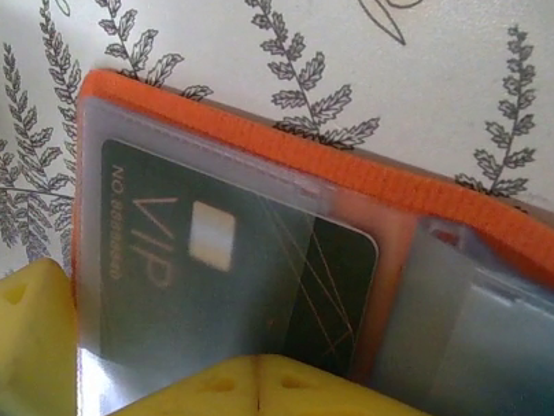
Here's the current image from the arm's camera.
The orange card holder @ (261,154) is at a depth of 8.5cm.
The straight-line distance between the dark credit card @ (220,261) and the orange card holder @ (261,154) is 2.2cm.
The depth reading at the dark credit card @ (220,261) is 9.6cm.
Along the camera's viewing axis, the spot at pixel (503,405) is 7.5cm out.
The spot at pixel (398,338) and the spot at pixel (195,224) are 3.9cm apart.
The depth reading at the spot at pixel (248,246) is 9.1cm.
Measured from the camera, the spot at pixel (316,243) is 8.5cm away.
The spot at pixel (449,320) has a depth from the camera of 7.6cm.
